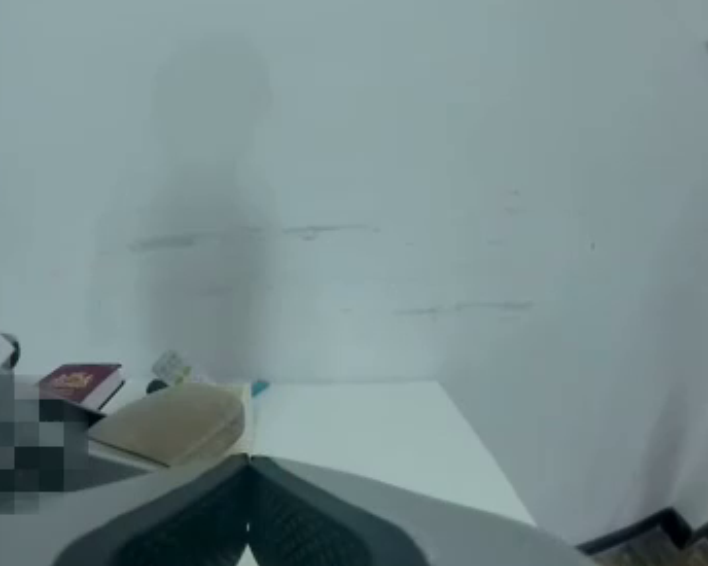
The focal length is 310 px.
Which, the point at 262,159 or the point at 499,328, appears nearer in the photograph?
the point at 262,159

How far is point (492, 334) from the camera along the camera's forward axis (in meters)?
0.613

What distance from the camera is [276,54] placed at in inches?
18.99

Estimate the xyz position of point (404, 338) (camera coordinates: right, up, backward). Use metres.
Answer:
(0.094, -0.100, -0.587)

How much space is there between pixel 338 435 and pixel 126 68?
2.495 ft

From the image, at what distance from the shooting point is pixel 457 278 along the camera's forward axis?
0.586 m

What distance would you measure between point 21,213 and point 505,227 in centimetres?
100.5

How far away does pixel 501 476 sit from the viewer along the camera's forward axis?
0.354 metres

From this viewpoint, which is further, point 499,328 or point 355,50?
point 499,328

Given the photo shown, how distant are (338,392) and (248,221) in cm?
34.4

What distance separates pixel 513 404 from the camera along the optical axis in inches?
25.47

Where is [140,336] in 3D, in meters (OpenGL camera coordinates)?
(-0.416, -0.104, -0.512)

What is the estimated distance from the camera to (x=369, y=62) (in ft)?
1.669

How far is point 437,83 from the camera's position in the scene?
531 mm

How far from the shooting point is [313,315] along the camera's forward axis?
55.6 centimetres

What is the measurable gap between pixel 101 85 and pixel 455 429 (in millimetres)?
881

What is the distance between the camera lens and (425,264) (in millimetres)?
573

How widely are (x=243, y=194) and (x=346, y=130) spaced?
8.15 inches

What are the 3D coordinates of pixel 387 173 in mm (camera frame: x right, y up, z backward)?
(62, 185, -541)

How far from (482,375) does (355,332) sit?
0.278m
